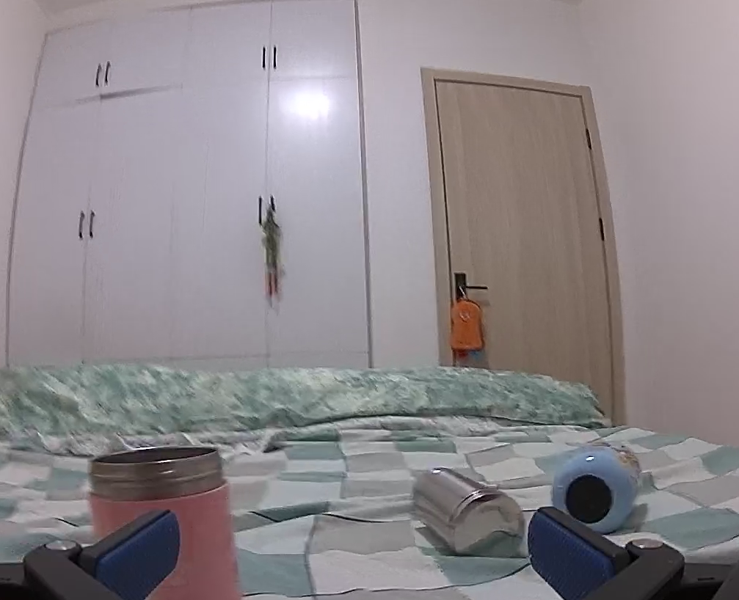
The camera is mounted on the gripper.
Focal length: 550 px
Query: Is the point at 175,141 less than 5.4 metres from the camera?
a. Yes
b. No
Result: a
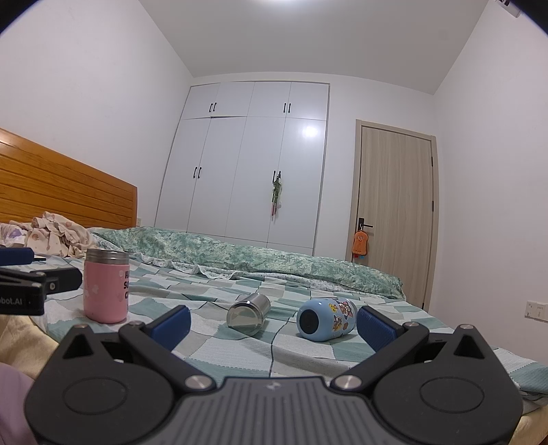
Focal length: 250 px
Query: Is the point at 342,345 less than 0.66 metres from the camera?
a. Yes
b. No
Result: a
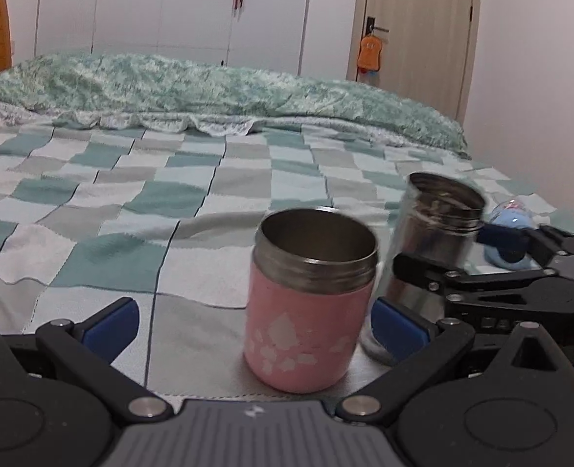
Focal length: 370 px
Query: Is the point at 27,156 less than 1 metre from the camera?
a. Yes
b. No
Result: a
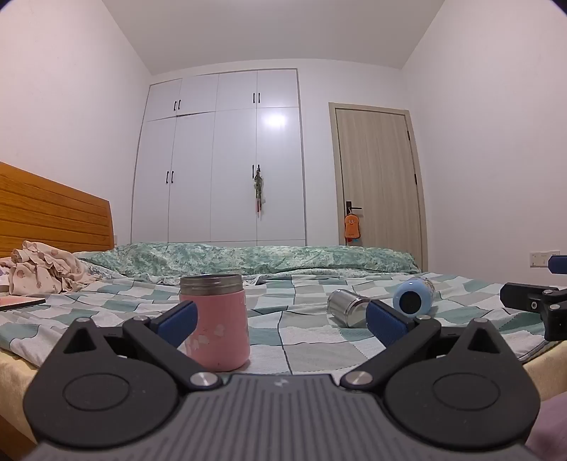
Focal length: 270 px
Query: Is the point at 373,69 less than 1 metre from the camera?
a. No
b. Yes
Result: a
